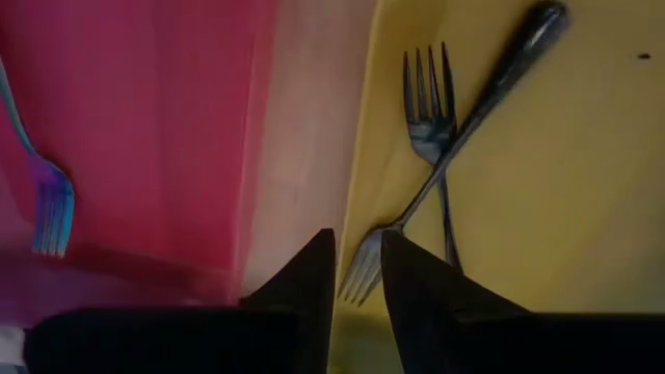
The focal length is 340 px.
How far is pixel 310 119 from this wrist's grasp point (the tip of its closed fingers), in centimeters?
10.6

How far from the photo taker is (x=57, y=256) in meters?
0.232

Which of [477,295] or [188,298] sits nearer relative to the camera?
[477,295]

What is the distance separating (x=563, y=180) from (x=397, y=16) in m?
0.142

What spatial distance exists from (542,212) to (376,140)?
0.122 m

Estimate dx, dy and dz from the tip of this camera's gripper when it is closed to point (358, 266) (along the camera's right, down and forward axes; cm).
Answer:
(0.8, 3.7, 13.9)

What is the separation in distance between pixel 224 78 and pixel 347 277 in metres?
0.162

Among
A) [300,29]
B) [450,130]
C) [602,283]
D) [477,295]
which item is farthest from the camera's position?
[602,283]

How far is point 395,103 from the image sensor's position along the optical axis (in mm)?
185

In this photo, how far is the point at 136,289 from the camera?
248 mm

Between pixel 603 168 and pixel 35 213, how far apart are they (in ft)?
1.213

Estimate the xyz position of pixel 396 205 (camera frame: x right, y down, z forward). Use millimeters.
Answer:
(40, 10, 221)

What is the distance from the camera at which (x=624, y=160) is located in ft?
0.645

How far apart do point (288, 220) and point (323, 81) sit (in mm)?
99

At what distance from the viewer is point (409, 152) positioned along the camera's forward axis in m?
0.200

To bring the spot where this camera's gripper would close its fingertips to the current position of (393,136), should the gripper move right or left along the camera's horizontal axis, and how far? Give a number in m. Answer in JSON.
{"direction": "right", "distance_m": 0.024}

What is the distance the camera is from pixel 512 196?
214mm

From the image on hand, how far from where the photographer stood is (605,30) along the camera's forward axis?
0.528 feet

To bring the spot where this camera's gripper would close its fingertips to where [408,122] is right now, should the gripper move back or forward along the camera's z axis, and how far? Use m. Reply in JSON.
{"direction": "forward", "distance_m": 0.080}

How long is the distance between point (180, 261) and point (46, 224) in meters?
0.089

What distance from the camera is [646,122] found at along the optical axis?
184mm

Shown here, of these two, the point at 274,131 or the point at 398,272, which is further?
the point at 274,131

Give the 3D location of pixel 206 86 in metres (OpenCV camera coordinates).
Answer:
(-0.071, -0.057, 0.186)

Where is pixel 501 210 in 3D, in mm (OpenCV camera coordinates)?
(109, 13, 219)

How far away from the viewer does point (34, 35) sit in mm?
175

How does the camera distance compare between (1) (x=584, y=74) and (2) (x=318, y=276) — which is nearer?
(2) (x=318, y=276)

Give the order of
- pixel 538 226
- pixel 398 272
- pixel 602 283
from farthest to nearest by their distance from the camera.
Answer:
pixel 602 283 > pixel 538 226 > pixel 398 272
